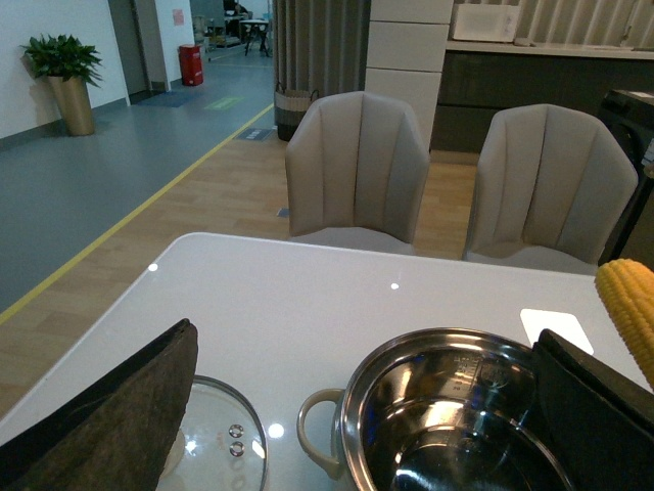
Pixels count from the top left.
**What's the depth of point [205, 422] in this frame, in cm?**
around 47.5 cm

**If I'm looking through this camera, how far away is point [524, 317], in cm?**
around 66.0 cm

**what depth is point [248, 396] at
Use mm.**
around 511 mm

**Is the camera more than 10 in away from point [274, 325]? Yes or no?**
yes

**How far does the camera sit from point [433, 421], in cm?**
around 41.7 cm

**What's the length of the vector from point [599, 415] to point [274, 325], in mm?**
around 576 mm

